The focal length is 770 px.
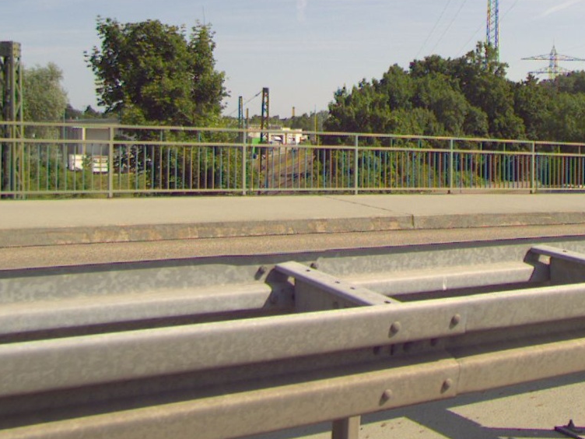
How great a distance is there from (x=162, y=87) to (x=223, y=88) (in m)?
1.64

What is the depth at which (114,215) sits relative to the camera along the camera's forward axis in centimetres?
1041

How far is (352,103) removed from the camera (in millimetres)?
54958

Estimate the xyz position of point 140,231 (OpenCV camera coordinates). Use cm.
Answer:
(-204, 14, 1043)

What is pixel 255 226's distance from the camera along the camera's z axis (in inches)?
445

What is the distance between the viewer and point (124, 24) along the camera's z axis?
18.2m

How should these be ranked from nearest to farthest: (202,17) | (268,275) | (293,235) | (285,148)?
(268,275) < (293,235) < (285,148) < (202,17)

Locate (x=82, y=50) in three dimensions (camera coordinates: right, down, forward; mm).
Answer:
(-5144, -3984, 18739)

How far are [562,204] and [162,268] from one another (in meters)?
9.15

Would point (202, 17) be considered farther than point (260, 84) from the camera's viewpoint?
No

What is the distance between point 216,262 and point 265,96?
39.9 m

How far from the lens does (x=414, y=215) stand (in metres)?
12.6

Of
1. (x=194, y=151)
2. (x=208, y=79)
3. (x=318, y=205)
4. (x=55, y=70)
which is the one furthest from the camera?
(x=55, y=70)

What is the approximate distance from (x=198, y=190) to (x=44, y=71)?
214 feet

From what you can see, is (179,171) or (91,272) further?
(179,171)

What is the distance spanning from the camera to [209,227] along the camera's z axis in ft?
35.9

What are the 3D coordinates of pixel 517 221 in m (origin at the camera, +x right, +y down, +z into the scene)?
(3.96, 0.04, 13.36)

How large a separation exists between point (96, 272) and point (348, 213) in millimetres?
5331

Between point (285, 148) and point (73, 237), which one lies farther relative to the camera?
point (285, 148)

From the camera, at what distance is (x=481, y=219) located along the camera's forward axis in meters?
13.4

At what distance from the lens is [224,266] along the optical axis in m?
7.99

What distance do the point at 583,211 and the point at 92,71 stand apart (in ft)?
38.7

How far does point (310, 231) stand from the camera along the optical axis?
1126 cm
